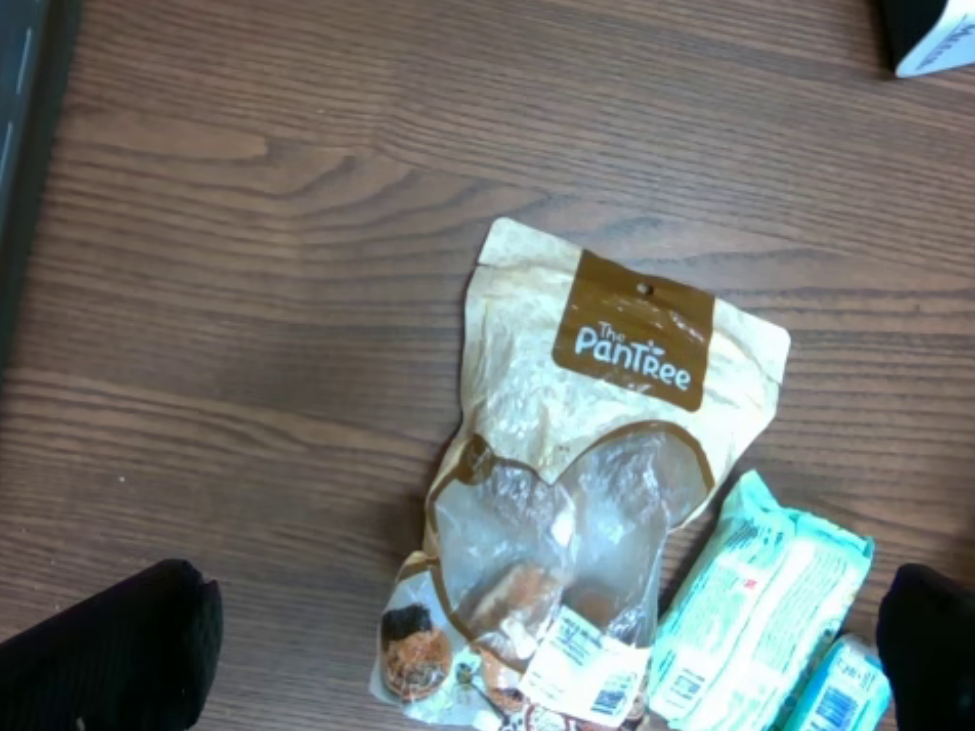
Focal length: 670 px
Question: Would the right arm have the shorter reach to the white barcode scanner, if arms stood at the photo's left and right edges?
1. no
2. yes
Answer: 2.

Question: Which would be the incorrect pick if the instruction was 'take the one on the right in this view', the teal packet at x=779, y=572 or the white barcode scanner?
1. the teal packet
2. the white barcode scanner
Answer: 1.

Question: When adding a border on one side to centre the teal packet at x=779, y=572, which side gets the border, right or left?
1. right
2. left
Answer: 1.

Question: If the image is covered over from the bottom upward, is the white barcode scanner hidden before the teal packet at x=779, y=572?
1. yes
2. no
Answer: 2.

